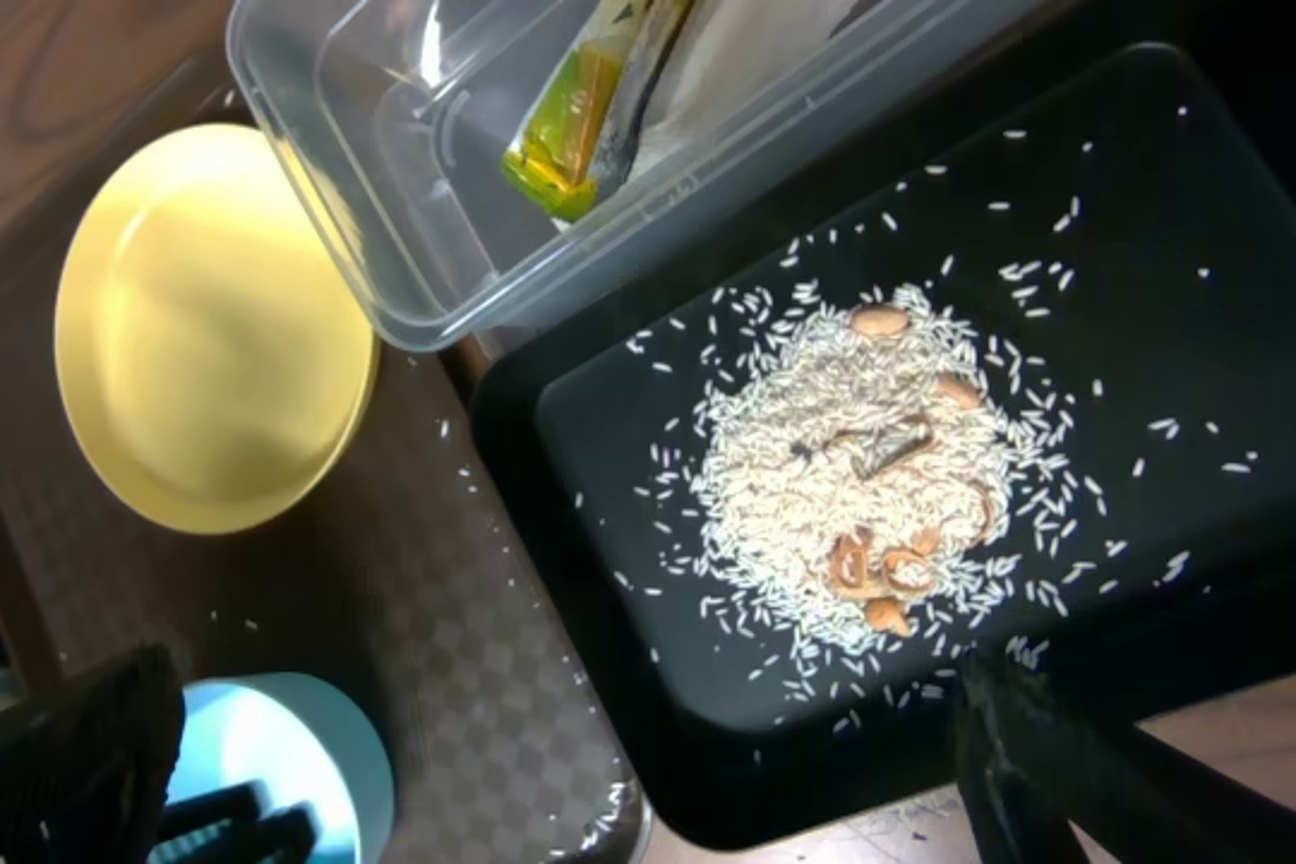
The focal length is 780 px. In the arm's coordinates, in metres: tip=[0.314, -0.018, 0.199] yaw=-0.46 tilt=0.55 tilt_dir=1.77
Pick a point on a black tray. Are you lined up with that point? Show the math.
Black tray: at (1198, 346)
Spot straight below the gripper: (752, 523)
Error right in the picture ≈ 0.134 m
Error up in the picture ≈ 0.060 m
Picture right, in the arm's axes = (cos(yaw), sin(yaw)) = (cos(-0.46), sin(-0.46)) = (0.896, -0.444)
Picture up, in the arm's axes = (-sin(yaw), cos(yaw)) = (0.444, 0.896)
Move = error right × picture right + error up × picture up = 0.134 × (0.896, -0.444) + 0.060 × (0.444, 0.896) = (0.147, -0.006) m
Goal = tip + move = (0.314, -0.018) + (0.147, -0.006) = (0.461, -0.024) m
Length of the move = √(0.147² + (-0.006)²) = 0.147 m
Lined up (within 0.02 m)? 0.147 ≥ 0.02, so no
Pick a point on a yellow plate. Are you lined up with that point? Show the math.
Yellow plate: at (217, 349)
Spot straight below the gripper: (752, 523)
Error right in the picture ≈ -0.248 m
Error up in the picture ≈ 0.071 m
Picture right, in the arm's axes = (cos(yaw), sin(yaw)) = (cos(-0.46), sin(-0.46)) = (0.896, -0.444)
Picture up, in the arm's axes = (-sin(yaw), cos(yaw)) = (0.444, 0.896)
Move = error right × picture right + error up × picture up = -0.248 × (0.896, -0.444) + 0.071 × (0.444, 0.896) = (-0.191, 0.174) m
Goal = tip + move = (0.314, -0.018) + (-0.191, 0.174) = (0.123, 0.156) m
Length of the move = √((-0.191)² + 0.174²) = 0.258 m
Lined up (within 0.02 m)? 0.258 ≥ 0.02, so no
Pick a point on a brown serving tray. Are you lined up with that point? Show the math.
Brown serving tray: at (378, 596)
Spot straight below the gripper: (752, 523)
Error right in the picture ≈ -0.162 m
Error up in the picture ≈ -0.041 m
Picture right, in the arm's axes = (cos(yaw), sin(yaw)) = (cos(-0.46), sin(-0.46)) = (0.896, -0.444)
Picture up, in the arm's axes = (-sin(yaw), cos(yaw)) = (0.444, 0.896)
Move = error right × picture right + error up × picture up = -0.162 × (0.896, -0.444) + (-0.041) × (0.444, 0.896) = (-0.163, 0.035) m
Goal = tip + move = (0.314, -0.018) + (-0.163, 0.035) = (0.151, 0.017) m
Length of the move = √((-0.163)² + 0.035²) = 0.167 m
Lined up (within 0.02 m)? 0.167 ≥ 0.02, so no
